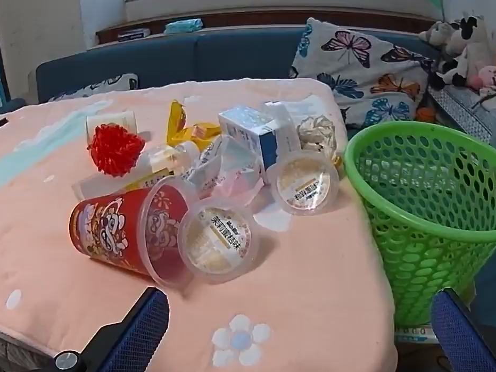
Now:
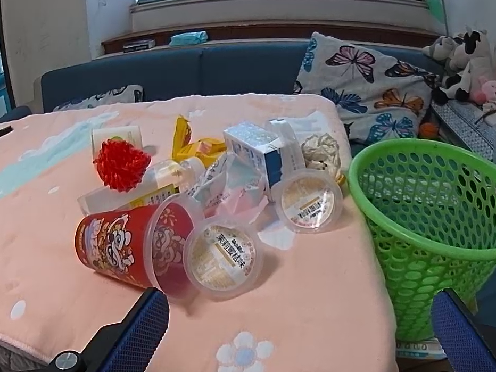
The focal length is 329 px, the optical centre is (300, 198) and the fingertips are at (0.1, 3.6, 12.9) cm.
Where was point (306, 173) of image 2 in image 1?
[302, 154]
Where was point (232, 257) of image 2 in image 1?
[227, 239]
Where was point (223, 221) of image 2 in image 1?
[218, 202]
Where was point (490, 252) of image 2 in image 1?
[489, 234]
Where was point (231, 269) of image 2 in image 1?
[227, 251]
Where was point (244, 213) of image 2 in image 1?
[239, 196]
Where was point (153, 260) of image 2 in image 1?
[148, 244]
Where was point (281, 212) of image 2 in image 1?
[277, 194]
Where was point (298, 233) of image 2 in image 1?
[295, 215]
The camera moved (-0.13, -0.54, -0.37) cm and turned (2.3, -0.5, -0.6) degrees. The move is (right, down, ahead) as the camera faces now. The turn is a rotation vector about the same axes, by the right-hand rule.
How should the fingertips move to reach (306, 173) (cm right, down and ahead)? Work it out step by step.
Match in image 1: (302, 154)
Lens distortion: small
Corrected for the turn = (302, 154) rotated by (-2.3, 0.5, 0.6) degrees = (305, 167)
Disparity in y = 167 - 173 = -6 px, too small to triangulate
Depth by eye ~ 33.4 cm
Right of the camera = (x - centre x) * depth / focal length = (306 - 300) * 33.4 / 329 = 0.6 cm
Down from the camera = (y - centre y) * depth / focal length = (173 - 198) * 33.4 / 329 = -2.5 cm
Offset = (right, down, depth) - fingertips = (0.6, -2.5, 33.4) - (0.1, 3.6, 12.9) = (0.5, -6.1, 20.5) cm
Between the fingers? no
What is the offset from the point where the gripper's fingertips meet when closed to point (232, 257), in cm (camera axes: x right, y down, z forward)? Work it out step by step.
Match in image 1: (227, 239)
Lens distortion: small
Corrected for the turn = (227, 239) rotated by (-2.3, 0.5, 0.6) degrees = (229, 252)
Disparity in y = 252 - 257 = -5 px, too small to triangulate
Depth by eye ~ 27.1 cm
Right of the camera ~ -5.7 cm
Down from the camera ~ 5.0 cm
Offset = (right, down, depth) - fingertips = (-5.7, 5.0, 27.1) - (0.1, 3.6, 12.9) = (-5.8, 1.4, 14.2) cm
Between the fingers? no
